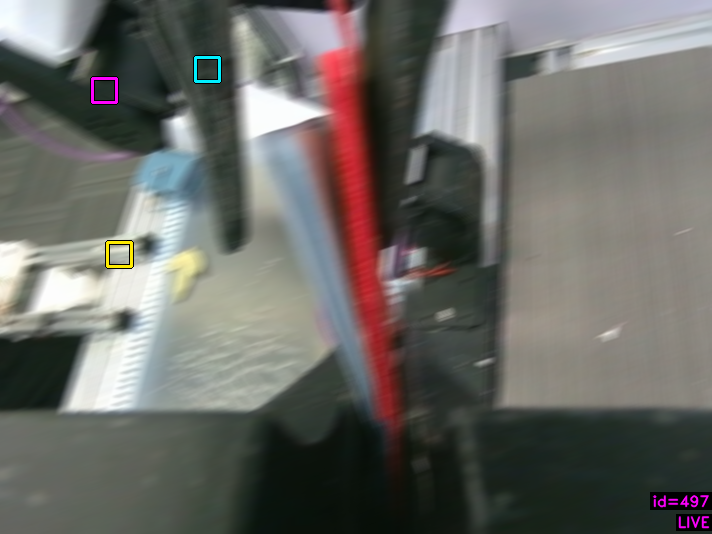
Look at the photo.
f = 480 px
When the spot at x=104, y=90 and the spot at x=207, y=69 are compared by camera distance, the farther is the spot at x=104, y=90.
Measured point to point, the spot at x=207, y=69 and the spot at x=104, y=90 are 30.0 cm apart.
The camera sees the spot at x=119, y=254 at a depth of 74.0 cm.
